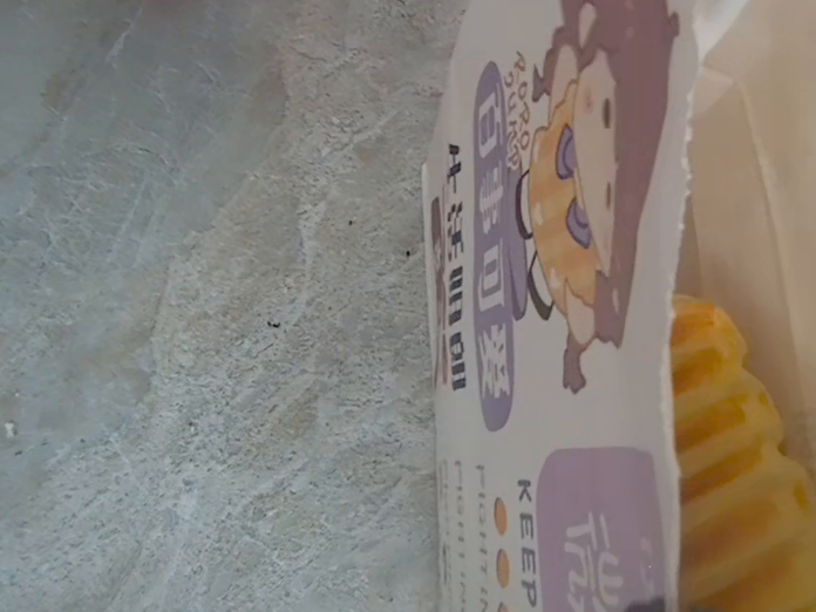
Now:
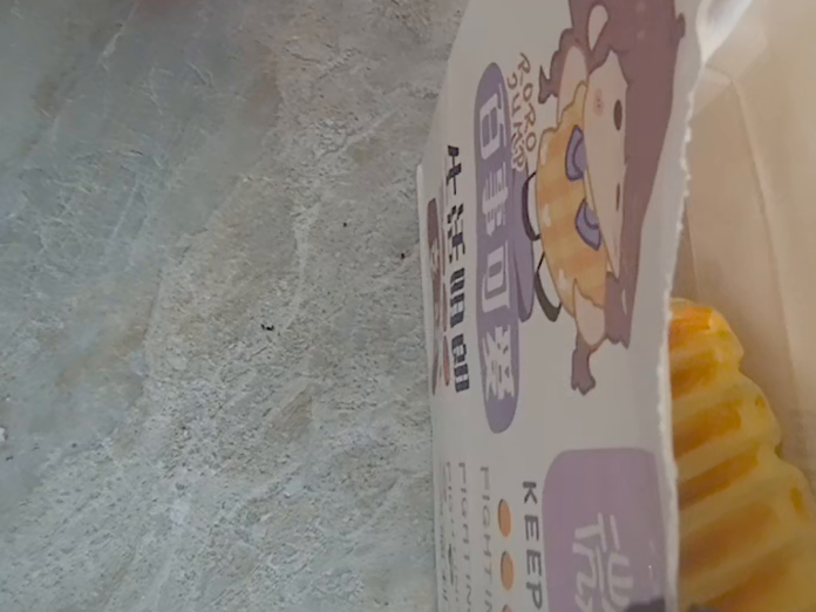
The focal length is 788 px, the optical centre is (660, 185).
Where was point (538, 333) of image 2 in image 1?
[532, 331]
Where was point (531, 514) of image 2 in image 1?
[526, 512]
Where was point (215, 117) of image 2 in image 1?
[222, 115]
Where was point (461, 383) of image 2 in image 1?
[458, 382]
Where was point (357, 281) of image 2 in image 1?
[362, 279]
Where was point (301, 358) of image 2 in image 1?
[307, 355]
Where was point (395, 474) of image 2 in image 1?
[400, 470]
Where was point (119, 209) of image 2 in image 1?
[126, 206]
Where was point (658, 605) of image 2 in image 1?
on the gripper
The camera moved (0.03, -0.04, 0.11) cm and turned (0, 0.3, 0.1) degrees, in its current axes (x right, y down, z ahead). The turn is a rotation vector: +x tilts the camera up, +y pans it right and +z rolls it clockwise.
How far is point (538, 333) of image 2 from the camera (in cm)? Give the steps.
Match in image 1: (532, 331)
Lens distortion: small, but non-square pixels can throw off triangulation
Depth by eye ≈ 15.3 cm
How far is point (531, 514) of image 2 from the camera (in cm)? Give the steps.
Match in image 1: (526, 512)
Lens distortion: small, but non-square pixels can throw off triangulation
Depth by eye ≈ 15.7 cm
